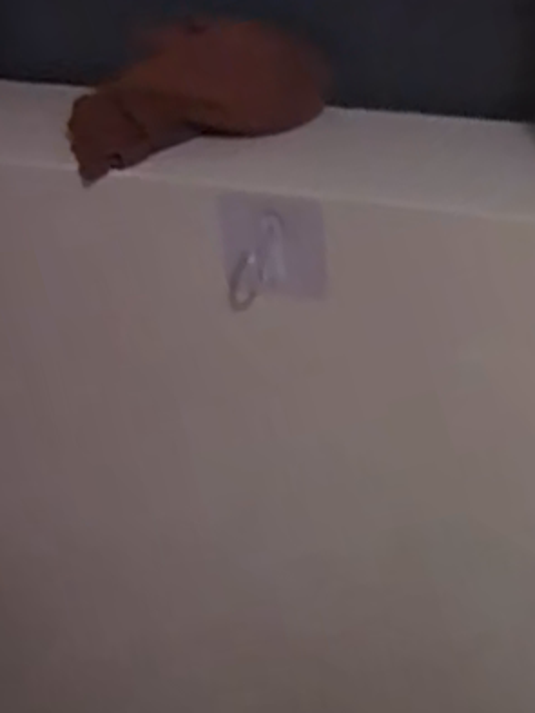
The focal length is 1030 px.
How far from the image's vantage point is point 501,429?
67.9 cm

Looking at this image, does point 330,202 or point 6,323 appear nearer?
point 330,202

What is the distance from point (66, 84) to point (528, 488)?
0.430 metres

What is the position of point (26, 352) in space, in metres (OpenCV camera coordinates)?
(-0.199, -0.003, 0.848)

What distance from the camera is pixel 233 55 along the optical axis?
658 mm

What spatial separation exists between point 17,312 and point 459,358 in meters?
0.360

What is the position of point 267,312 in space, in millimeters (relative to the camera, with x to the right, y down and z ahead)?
(-1, -26, 662)

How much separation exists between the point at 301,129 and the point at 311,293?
0.395 ft

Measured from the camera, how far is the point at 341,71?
2.233 feet

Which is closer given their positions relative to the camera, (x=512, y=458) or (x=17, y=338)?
(x=512, y=458)

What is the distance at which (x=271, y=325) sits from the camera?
0.669 meters

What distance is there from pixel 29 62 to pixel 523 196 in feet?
1.282

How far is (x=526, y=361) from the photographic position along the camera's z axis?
25.04 inches

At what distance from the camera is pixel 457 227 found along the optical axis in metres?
0.589

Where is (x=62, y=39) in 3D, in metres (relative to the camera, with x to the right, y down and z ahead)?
(-0.146, -0.222, 0.755)

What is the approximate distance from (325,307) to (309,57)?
0.509 feet

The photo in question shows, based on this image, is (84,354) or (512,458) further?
(84,354)

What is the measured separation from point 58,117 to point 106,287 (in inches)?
4.64

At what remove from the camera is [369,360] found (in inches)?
26.11

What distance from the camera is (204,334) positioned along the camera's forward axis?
0.721 meters

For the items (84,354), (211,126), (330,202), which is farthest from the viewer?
(84,354)

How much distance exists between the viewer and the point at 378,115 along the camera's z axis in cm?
69.1

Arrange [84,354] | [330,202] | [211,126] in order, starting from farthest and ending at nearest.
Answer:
[84,354], [211,126], [330,202]
